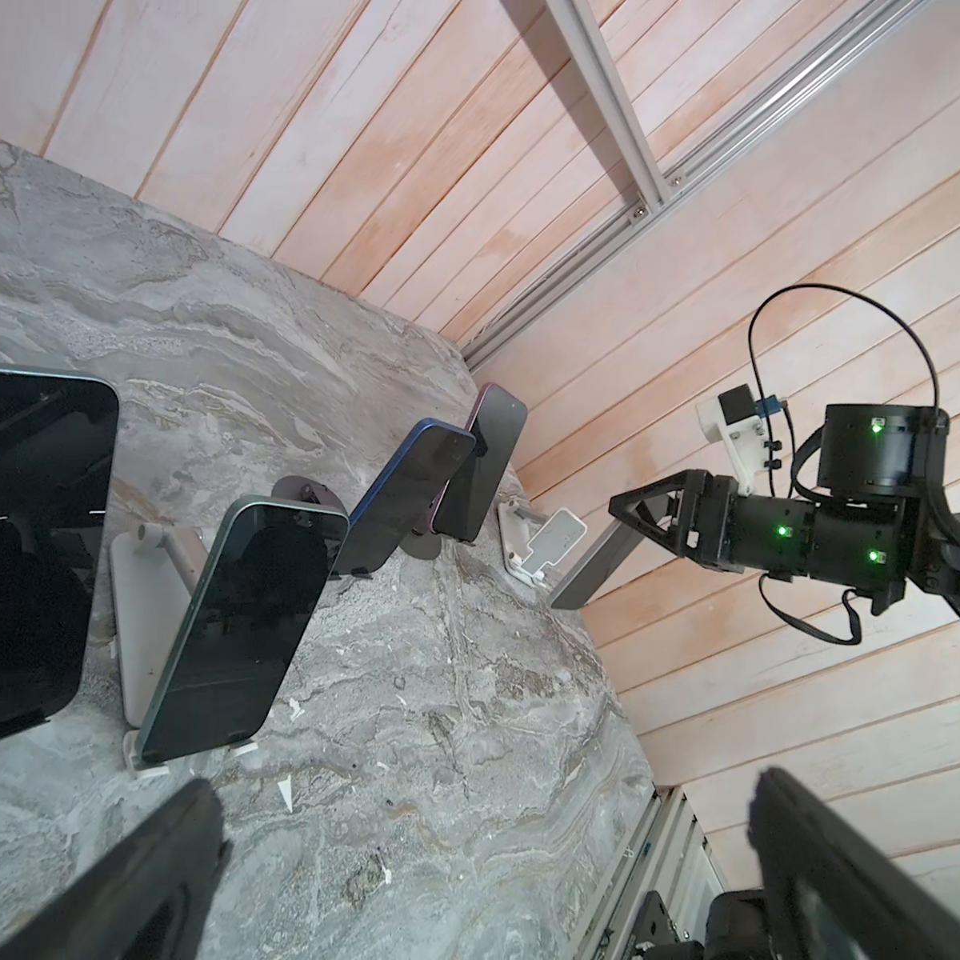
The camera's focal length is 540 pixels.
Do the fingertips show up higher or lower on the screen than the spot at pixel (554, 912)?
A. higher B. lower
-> A. higher
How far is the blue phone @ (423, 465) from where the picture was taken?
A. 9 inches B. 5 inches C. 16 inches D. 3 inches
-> C. 16 inches
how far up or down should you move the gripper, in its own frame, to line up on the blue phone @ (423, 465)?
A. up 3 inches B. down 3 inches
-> B. down 3 inches
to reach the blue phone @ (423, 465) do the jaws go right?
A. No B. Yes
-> A. No
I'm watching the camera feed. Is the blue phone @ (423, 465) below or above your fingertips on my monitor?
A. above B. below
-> A. above
